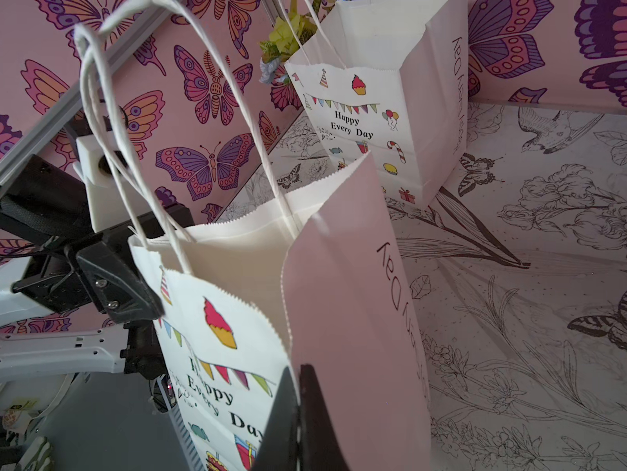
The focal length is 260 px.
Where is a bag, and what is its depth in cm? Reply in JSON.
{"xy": [378, 72], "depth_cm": 30.2}
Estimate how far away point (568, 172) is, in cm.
40.3
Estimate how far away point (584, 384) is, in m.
0.30
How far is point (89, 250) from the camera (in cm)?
20.1
